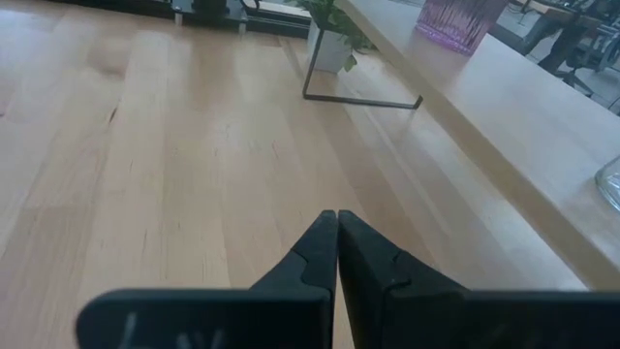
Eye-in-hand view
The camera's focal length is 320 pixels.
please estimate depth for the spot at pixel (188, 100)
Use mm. 377 mm
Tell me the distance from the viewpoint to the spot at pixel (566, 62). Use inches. 120.2 in
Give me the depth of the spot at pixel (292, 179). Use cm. 32.4 cm
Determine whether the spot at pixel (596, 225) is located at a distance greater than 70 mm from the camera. yes
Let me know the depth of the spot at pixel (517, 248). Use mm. 337 mm
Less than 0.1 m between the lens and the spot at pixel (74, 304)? no
